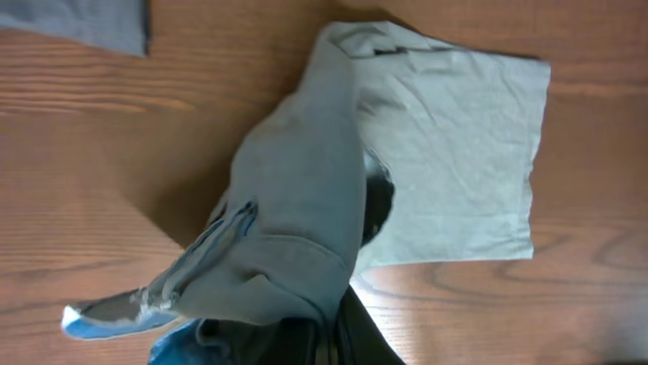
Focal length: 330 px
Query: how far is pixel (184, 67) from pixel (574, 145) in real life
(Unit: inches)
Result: about 19.9 inches
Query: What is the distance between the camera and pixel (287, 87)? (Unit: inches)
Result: about 15.8 inches
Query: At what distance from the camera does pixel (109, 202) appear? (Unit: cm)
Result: about 40.2 centimeters
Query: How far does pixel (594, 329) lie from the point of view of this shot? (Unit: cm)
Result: about 45.4 centimeters
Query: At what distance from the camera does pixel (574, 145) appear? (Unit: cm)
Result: about 42.9 centimeters
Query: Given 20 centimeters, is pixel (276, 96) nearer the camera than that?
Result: no
